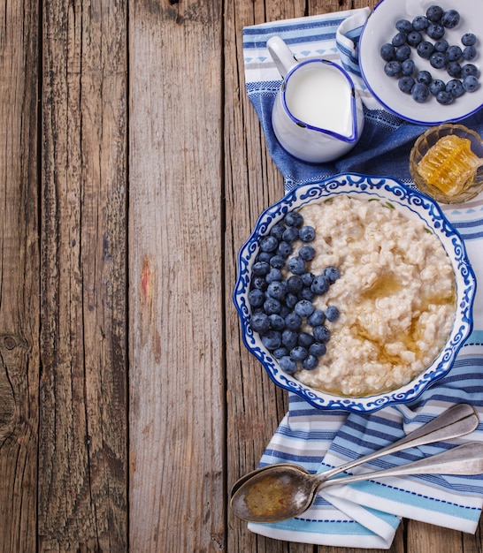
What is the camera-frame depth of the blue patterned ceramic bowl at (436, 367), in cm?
115.2
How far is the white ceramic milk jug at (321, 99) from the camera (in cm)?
117.4
